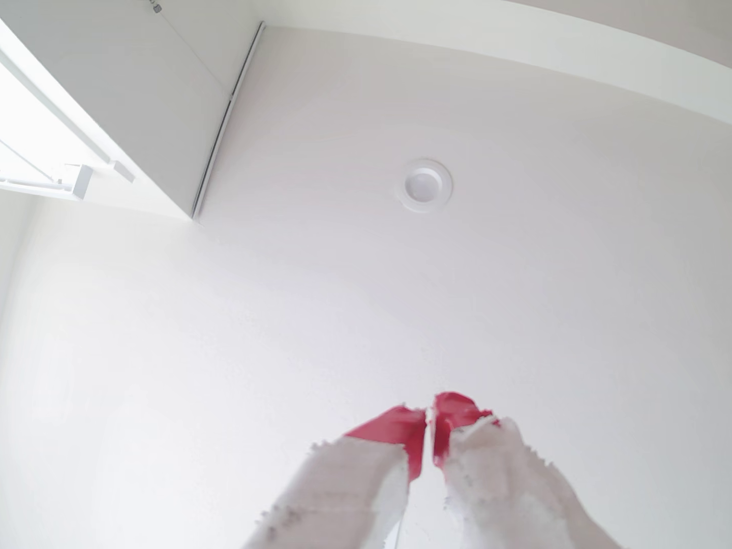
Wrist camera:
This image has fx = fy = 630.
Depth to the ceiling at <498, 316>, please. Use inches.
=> 55.9 in
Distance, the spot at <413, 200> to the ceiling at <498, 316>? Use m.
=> 0.357 m
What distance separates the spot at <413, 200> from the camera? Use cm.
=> 153.4 cm
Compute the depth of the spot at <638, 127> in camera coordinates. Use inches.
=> 59.2 in
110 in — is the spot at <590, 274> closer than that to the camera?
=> yes
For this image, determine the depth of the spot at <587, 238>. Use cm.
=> 143.9 cm
